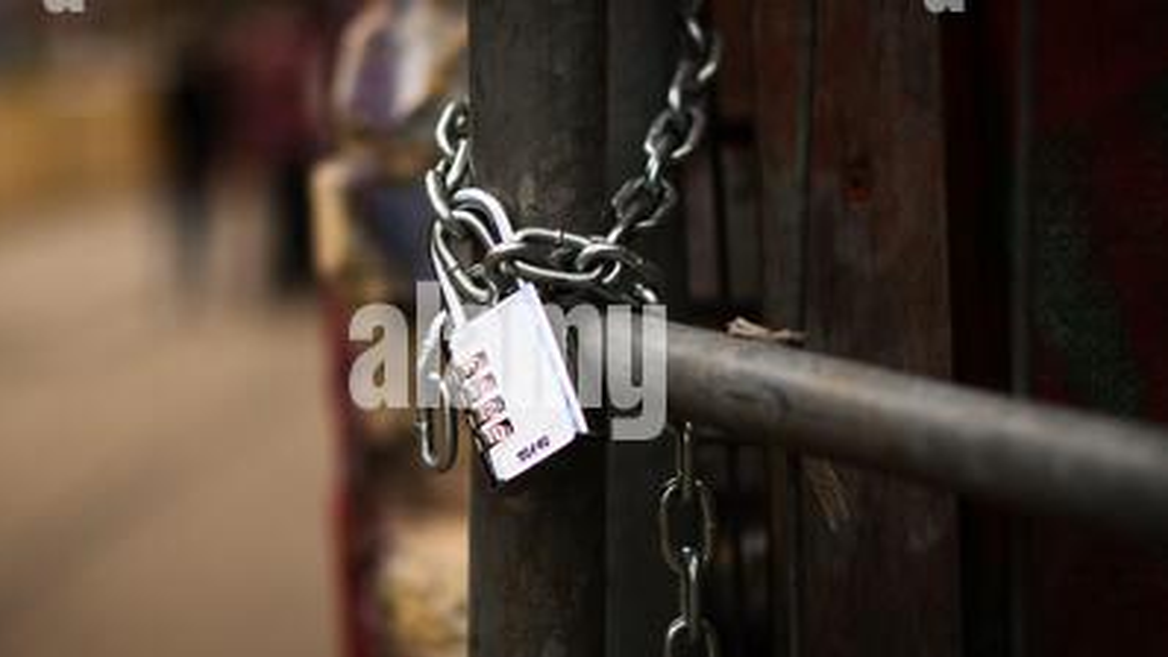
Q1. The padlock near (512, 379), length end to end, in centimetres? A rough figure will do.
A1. 8

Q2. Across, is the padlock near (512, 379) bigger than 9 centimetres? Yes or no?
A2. no

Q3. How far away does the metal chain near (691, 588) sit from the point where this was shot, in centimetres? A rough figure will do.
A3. 84

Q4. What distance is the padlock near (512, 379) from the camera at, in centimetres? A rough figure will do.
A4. 83

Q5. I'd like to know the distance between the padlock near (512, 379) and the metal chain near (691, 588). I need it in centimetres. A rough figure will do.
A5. 10

